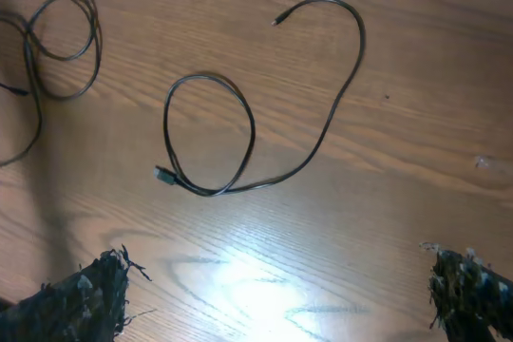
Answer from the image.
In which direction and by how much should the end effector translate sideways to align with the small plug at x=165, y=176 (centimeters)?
left 16.1
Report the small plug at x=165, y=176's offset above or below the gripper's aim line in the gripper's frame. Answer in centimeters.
down 13.0
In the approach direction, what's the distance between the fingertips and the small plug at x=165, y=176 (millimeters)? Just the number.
343
